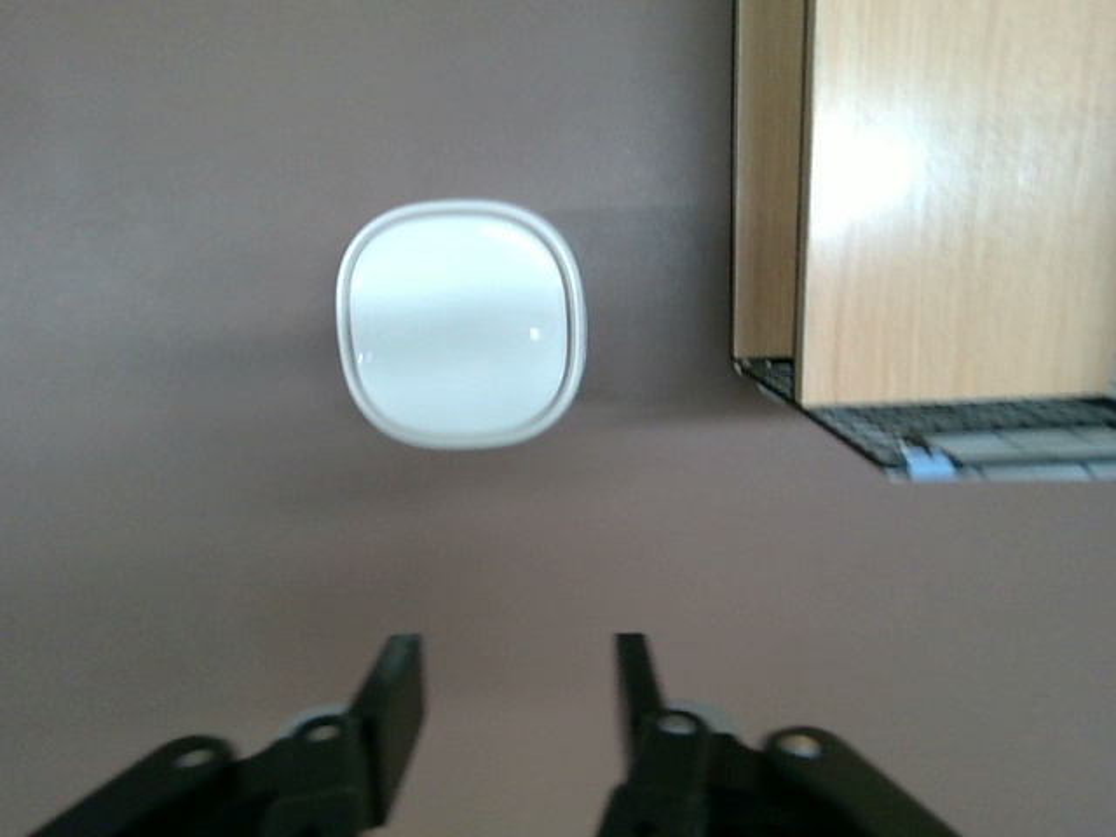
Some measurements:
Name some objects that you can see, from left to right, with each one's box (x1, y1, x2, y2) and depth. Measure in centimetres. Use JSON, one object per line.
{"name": "white plastic container", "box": [337, 201, 586, 448], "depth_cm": 35.3}
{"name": "light wooden box", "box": [734, 0, 1116, 427], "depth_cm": 31.1}

